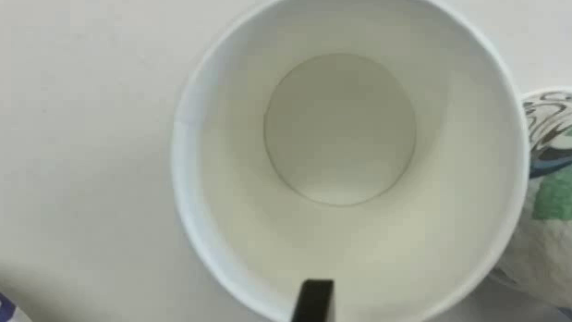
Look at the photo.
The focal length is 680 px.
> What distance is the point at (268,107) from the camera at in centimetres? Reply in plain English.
The point at (268,107) lies at roughly 27.5cm from the camera.
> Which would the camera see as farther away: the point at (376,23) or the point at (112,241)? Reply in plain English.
Comparing the point at (112,241) and the point at (376,23), the more distant object is the point at (112,241).
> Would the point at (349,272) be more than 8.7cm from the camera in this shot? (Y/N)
Y.
